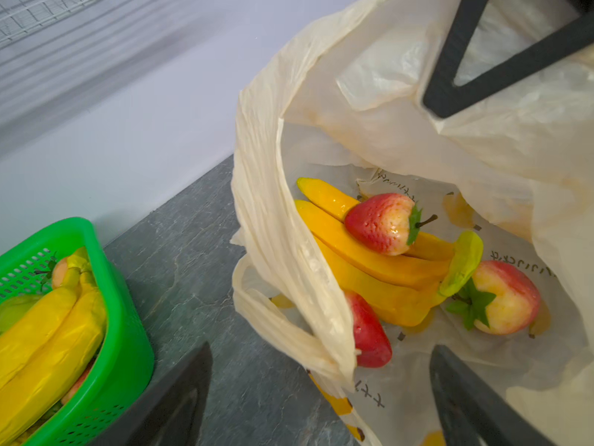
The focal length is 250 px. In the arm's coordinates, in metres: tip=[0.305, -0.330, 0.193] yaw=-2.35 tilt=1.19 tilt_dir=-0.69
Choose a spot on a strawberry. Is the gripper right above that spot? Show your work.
Strawberry: pixel (372, 342)
Going straight down, the gripper lands at: (356, 413)
Offset right in the image: about 0.023 m
Offset up in the image: about 0.041 m
Image right, in the arm's axes = (cos(yaw), sin(yaw)) = (cos(-2.35), sin(-2.35)) = (-0.703, -0.711)
Image up, in the arm's axes = (-sin(yaw), cos(yaw)) = (0.711, -0.703)
Move = offset right * image right + offset up * image up = 0.023 * (-0.703, -0.711) + 0.041 * (0.711, -0.703) = (0.013, -0.045) m
Goal = tip + move = (0.305, -0.330) + (0.013, -0.045) = (0.318, -0.375) m
Length of the move = sqrt(0.013^2 + (-0.045)^2) = 0.047 m
Lined up (within 0.02 m)? 0.047 >= 0.02, so no
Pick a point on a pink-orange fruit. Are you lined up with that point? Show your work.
Pink-orange fruit: pixel (511, 312)
Going straight down, the gripper lands at: (356, 413)
Offset right in the image: about 0.135 m
Offset up in the image: about 0.053 m
Image right, in the arm's axes = (cos(yaw), sin(yaw)) = (cos(-2.35), sin(-2.35)) = (-0.703, -0.711)
Image up, in the arm's axes = (-sin(yaw), cos(yaw)) = (0.711, -0.703)
Move = offset right * image right + offset up * image up = 0.135 * (-0.703, -0.711) + 0.053 * (0.711, -0.703) = (-0.057, -0.133) m
Goal = tip + move = (0.305, -0.330) + (-0.057, -0.133) = (0.248, -0.463) m
Length of the move = sqrt((-0.057)^2 + (-0.133)^2) = 0.145 m
Lined up (within 0.02 m)? 0.145 >= 0.02, so no
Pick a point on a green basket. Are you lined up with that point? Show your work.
Green basket: pixel (120, 377)
Going straight down, the gripper lands at: (356, 413)
Offset right in the image: about -0.209 m
Offset up in the image: about 0.028 m
Image right, in the arm's axes = (cos(yaw), sin(yaw)) = (cos(-2.35), sin(-2.35)) = (-0.703, -0.711)
Image up, in the arm's axes = (-sin(yaw), cos(yaw)) = (0.711, -0.703)
Move = offset right * image right + offset up * image up = -0.209 * (-0.703, -0.711) + 0.028 * (0.711, -0.703) = (0.167, 0.129) m
Goal = tip + move = (0.305, -0.330) + (0.167, 0.129) = (0.472, -0.201) m
Length of the move = sqrt(0.167^2 + 0.129^2) = 0.211 m
Lined up (within 0.02 m)? 0.211 >= 0.02, so no
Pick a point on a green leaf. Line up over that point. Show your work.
Green leaf: pixel (414, 219)
Going straight down, the gripper lands at: (356, 413)
Offset right in the image: about 0.076 m
Offset up in the image: about 0.125 m
Image right, in the arm's axes = (cos(yaw), sin(yaw)) = (cos(-2.35), sin(-2.35)) = (-0.703, -0.711)
Image up, in the arm's axes = (-sin(yaw), cos(yaw)) = (0.711, -0.703)
Move = offset right * image right + offset up * image up = 0.076 * (-0.703, -0.711) + 0.125 * (0.711, -0.703) = (0.035, -0.142) m
Goal = tip + move = (0.305, -0.330) + (0.035, -0.142) = (0.340, -0.472) m
Length of the move = sqrt(0.035^2 + (-0.142)^2) = 0.146 m
Lined up before the move (within 0.02 m)? 0.146 >= 0.02, so no
